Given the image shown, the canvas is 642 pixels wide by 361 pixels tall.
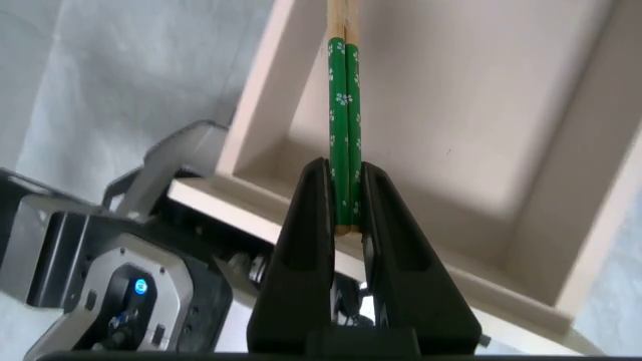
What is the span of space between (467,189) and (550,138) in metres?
0.117

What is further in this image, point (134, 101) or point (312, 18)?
point (134, 101)

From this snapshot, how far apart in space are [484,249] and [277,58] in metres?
0.365

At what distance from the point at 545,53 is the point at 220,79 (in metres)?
0.743

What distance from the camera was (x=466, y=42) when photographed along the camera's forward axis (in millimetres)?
445

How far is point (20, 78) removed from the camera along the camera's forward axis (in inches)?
36.42

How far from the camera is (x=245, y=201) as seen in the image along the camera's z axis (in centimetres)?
33.3

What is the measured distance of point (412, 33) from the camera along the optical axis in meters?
0.457

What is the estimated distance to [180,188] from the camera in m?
0.298

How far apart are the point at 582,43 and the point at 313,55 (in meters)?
0.342

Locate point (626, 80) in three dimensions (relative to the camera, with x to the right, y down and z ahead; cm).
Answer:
(30.3, -9.6, 32.1)

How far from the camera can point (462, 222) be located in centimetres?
45.1

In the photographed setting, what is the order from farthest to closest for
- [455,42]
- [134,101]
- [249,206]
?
[134,101] > [455,42] > [249,206]

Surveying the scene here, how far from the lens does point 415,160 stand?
0.461m

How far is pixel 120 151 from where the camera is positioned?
0.974m

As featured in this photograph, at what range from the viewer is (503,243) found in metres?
0.441

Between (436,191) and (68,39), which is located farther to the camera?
(68,39)

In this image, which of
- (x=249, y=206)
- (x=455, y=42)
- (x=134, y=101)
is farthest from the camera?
(x=134, y=101)

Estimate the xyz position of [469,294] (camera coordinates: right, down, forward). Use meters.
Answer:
(0.130, 0.101, 0.282)

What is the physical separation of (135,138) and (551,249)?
1008 millimetres

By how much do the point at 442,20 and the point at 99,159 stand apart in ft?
3.334

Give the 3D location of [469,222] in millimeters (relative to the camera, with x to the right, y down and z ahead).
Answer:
(207, 60, 449)

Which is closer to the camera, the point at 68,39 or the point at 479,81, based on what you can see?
the point at 479,81
